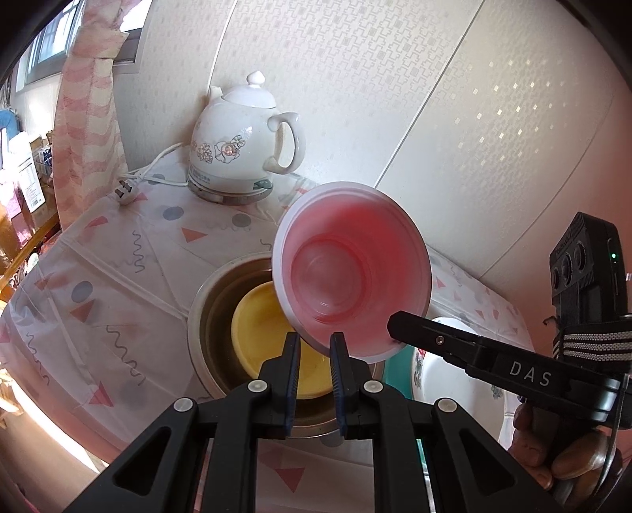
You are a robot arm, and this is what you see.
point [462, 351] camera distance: 9.9 centimeters
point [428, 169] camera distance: 40.5 centimeters
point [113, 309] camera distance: 18.6 centimeters
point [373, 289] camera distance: 19.4 centimeters
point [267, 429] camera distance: 6.6 centimeters
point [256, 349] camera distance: 19.7 centimeters
